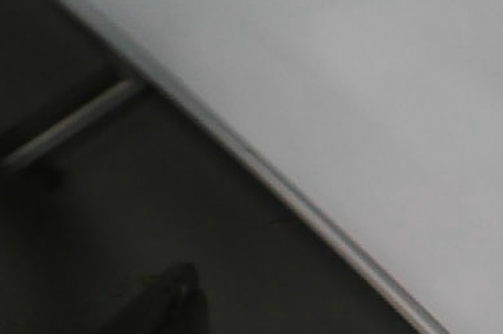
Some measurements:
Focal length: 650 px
Looking down the gripper's axis, the fingertips are behind the whiteboard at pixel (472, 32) by 27.6 cm.
Horizontally, the whiteboard is offset from the gripper to the right.
